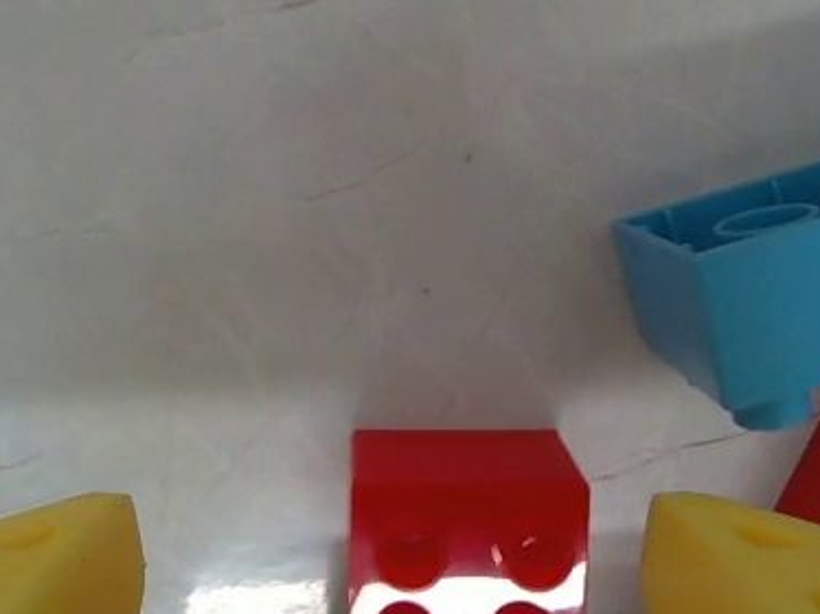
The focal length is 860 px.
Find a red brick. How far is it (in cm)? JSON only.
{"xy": [468, 555], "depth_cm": 11.0}
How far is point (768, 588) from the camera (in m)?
0.067
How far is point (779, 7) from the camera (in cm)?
12.3
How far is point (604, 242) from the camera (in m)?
0.127
